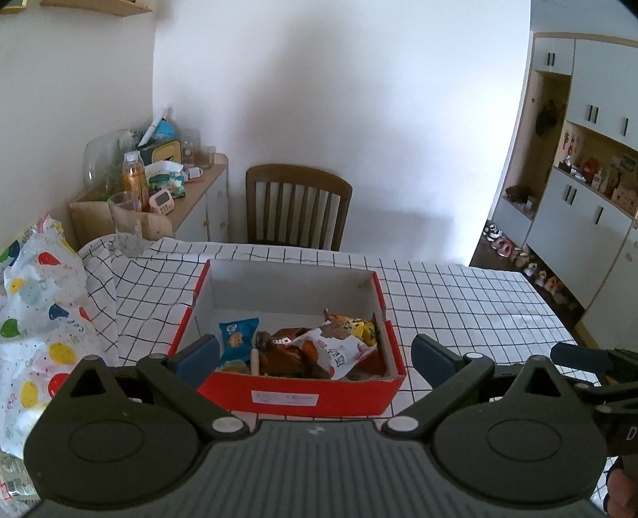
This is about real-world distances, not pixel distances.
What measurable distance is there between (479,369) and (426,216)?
1365 mm

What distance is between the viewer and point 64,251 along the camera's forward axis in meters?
0.447

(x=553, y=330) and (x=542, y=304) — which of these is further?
(x=542, y=304)

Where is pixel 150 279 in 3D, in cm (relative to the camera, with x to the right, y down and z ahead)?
(-34.0, 2.8, 54.7)

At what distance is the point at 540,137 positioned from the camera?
223.0 cm

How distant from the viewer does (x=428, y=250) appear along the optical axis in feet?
4.705

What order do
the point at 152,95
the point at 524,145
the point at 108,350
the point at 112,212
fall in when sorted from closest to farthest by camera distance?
the point at 108,350
the point at 112,212
the point at 152,95
the point at 524,145

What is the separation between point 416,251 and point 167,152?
1198 millimetres

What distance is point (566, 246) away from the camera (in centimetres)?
176.4

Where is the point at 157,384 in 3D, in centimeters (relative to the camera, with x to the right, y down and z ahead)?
(-4.7, 3.5, 7.4)

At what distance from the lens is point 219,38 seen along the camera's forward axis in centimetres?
85.3

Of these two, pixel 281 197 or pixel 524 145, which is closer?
pixel 281 197

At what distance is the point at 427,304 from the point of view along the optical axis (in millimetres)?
584

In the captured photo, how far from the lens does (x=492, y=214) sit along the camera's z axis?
2.829 metres

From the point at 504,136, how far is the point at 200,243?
4.358 ft

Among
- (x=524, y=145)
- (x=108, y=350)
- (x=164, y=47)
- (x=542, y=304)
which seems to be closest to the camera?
(x=108, y=350)

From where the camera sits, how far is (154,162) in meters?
0.814

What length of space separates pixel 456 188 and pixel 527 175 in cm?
215.0

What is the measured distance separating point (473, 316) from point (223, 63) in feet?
3.873

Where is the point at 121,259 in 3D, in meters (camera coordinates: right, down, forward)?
(-0.416, -0.013, 0.545)

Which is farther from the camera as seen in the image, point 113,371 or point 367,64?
point 367,64

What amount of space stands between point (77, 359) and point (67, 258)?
28.2cm

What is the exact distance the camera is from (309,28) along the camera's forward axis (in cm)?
85.5
